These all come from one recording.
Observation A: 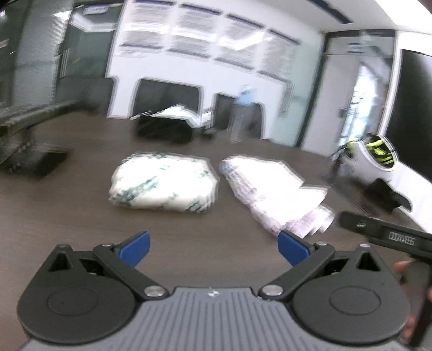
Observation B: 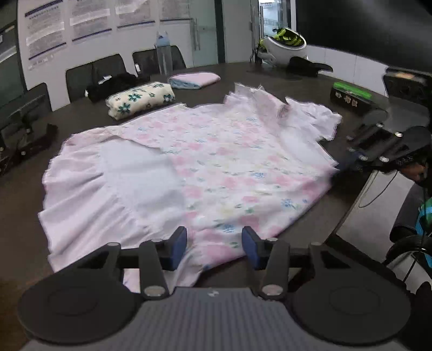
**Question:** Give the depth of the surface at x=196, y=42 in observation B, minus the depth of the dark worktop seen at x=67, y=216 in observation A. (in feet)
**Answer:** 8

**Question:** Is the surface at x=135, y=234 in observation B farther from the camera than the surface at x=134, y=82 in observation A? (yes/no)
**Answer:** No

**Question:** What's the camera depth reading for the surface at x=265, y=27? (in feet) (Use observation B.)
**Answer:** 9

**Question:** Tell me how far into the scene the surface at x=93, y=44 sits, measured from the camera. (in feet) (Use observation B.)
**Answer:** 6

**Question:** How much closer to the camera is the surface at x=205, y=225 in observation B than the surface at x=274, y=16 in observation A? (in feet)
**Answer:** 7

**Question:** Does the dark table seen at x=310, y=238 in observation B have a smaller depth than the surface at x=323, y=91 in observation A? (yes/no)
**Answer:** Yes

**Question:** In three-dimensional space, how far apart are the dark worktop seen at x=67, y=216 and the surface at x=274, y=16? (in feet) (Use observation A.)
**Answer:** 11

